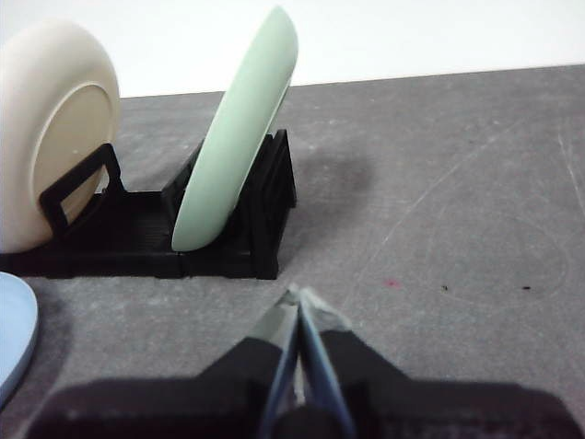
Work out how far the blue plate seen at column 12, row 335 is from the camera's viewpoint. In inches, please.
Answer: 11.7 inches
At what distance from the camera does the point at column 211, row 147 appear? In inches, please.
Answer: 9.1 inches
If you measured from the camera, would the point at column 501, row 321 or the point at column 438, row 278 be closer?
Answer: The point at column 501, row 321
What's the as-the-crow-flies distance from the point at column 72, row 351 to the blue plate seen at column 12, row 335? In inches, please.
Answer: 1.8 inches
